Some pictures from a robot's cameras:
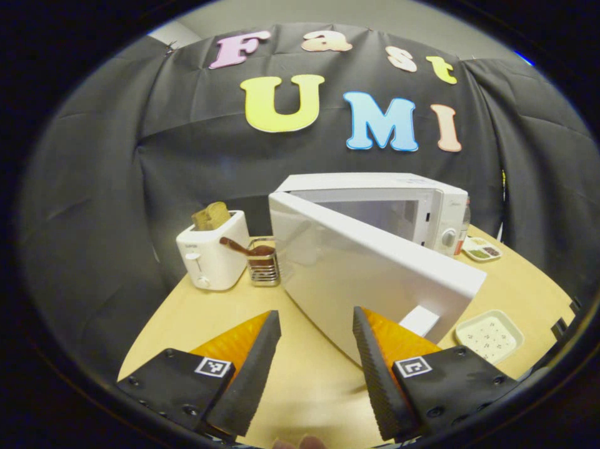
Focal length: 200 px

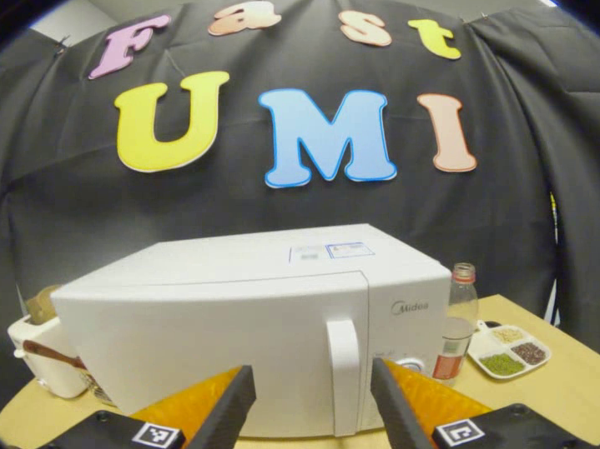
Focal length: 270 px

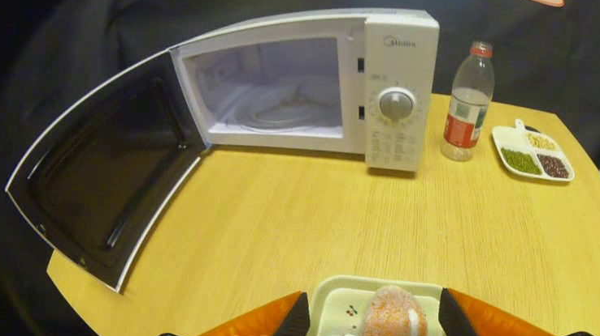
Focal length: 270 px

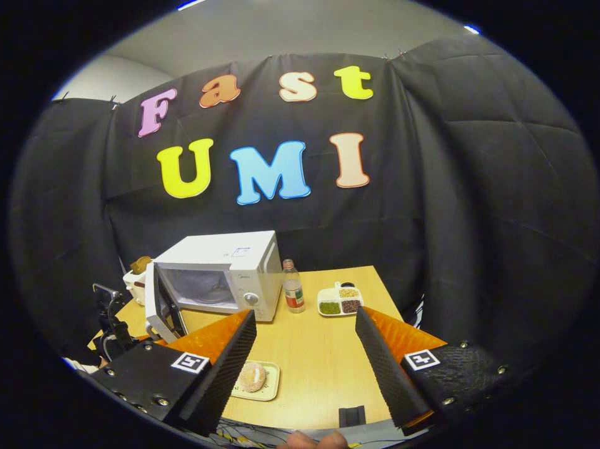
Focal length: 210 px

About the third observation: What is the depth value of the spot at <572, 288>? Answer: About 6 inches.
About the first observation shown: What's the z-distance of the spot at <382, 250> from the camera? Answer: About 6 inches.
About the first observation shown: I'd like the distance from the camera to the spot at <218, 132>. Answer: About 27 inches.
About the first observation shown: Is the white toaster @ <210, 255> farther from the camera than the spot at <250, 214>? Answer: No.
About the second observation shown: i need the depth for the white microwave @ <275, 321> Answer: About 8 inches.
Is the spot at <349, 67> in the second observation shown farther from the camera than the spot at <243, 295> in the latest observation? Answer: Yes.
